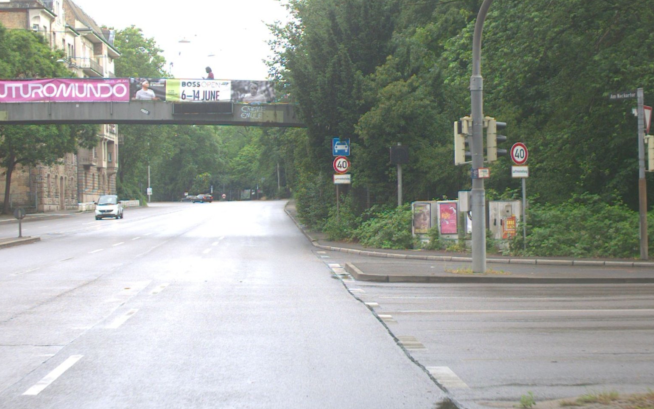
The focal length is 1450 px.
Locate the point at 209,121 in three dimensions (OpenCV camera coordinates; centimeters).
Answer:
(-507, -353, 6263)

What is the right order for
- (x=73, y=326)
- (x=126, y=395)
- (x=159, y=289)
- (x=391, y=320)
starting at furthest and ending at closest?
(x=159, y=289) → (x=391, y=320) → (x=73, y=326) → (x=126, y=395)

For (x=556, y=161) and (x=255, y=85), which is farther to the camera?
(x=255, y=85)

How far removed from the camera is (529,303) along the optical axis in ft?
73.9

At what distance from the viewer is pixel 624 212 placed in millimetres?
39190

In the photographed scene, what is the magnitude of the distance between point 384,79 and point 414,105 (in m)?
3.98

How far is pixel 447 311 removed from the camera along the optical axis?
2016 centimetres

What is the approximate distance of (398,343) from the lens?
50.4 ft

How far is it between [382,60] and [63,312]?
31930 mm

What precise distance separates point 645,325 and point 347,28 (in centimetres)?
3275

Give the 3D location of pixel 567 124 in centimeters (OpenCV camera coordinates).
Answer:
(773, -257, 4700)

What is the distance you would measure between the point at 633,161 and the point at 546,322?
2473 centimetres

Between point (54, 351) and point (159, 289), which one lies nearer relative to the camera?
point (54, 351)

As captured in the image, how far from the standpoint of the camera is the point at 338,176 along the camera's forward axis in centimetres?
5597

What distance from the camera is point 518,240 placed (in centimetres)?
3985

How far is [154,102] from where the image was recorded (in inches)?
2359

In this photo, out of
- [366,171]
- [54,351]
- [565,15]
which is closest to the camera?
[54,351]

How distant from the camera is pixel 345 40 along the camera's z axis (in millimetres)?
48733

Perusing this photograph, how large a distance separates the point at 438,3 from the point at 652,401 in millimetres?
60949

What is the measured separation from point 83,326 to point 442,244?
25.4m

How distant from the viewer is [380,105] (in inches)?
1901

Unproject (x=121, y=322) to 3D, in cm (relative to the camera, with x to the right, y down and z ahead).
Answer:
(-256, 146, 1810)

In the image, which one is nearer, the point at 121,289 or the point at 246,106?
the point at 121,289
